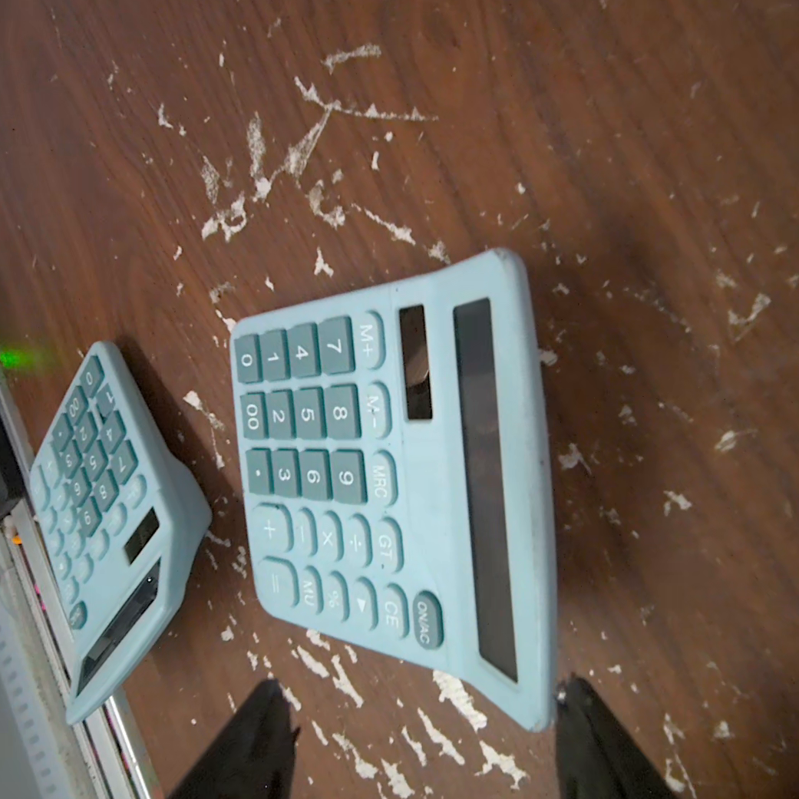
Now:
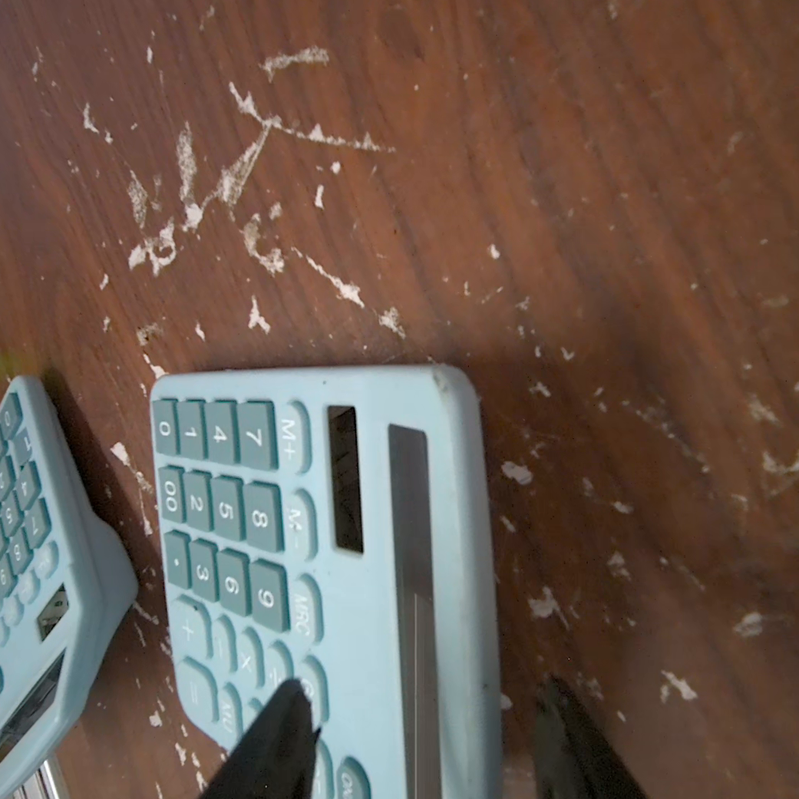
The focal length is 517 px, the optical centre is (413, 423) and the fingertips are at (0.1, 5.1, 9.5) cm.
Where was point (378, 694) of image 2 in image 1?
[448, 531]
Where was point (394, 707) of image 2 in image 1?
[462, 532]
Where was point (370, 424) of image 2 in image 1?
[437, 313]
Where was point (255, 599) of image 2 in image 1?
[335, 482]
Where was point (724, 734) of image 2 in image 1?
[713, 530]
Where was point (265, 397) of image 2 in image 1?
[342, 313]
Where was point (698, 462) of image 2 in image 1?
[682, 325]
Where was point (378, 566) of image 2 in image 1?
[446, 424]
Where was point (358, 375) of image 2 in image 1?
[425, 278]
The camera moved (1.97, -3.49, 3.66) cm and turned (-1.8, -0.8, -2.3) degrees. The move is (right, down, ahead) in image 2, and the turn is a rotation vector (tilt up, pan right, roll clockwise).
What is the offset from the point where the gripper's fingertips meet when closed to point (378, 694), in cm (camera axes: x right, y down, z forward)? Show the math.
Same point in image 1: (448, 531)
Lens distortion: small
Without the rotation = (448, 531) rotated by (1.8, 0.8, 2.3) degrees = (451, 516)
Disparity in y = 516 - 694 = -178 px
Pixels from centre = 516 - 423 = 93 px
Depth = (focal length * move down - pixels from centre * move ahead) / disparity = (517 * (-3.49) - 93 * 3.66) / (-178) = (-1804.33 - 340.38) / (-178) = -2144.71 / (-178) = 12.0 cm
Right of the camera: about -0.8 cm
Down from the camera: about 5.9 cm
From the fingertips = (right, down, depth) - fingertips = (-0.8, 5.9, 12.0) - (0.1, 5.1, 9.5) = (-0.9, 0.8, 2.5) cm
Is that point where the fingertips would close? no
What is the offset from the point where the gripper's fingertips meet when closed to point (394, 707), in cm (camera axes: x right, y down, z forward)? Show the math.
Same point in image 1: (462, 532)
Lens distortion: small
Without the rotation = (462, 532) rotated by (1.8, 0.8, 2.3) degrees = (465, 517)
Disparity in y = 517 - 707 = -190 px
Pixels from centre = 517 - 423 = 94 px
Depth = (focal length * move down - pixels from centre * move ahead) / disparity = (517 * (-3.49) - 94 * 3.66) / (-190) = (-1804.33 - 344.04) / (-190) = -2148.37 / (-190) = 11.3 cm
Right of the camera: about -0.4 cm
Down from the camera: about 5.8 cm
From the fingertips = (right, down, depth) - fingertips = (-0.4, 5.8, 11.3) - (0.1, 5.1, 9.5) = (-0.5, 0.7, 1.8) cm
Is that point where the fingertips would close? maybe
